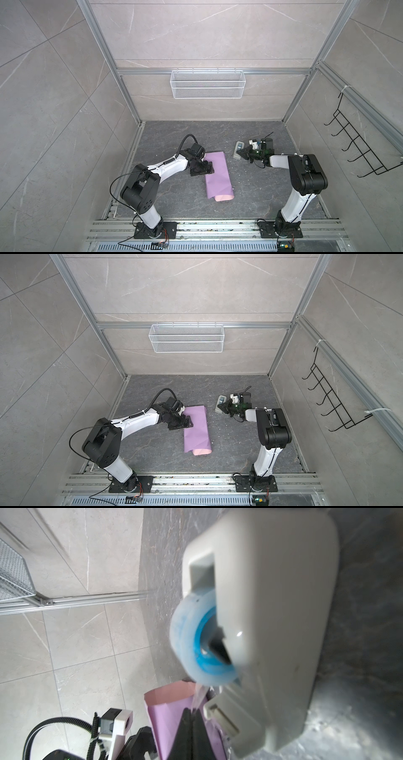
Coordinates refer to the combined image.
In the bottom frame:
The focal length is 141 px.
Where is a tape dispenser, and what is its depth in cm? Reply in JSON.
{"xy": [272, 617], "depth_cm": 5.2}
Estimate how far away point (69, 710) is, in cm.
65.0
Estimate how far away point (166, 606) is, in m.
0.302
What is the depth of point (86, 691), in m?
0.682
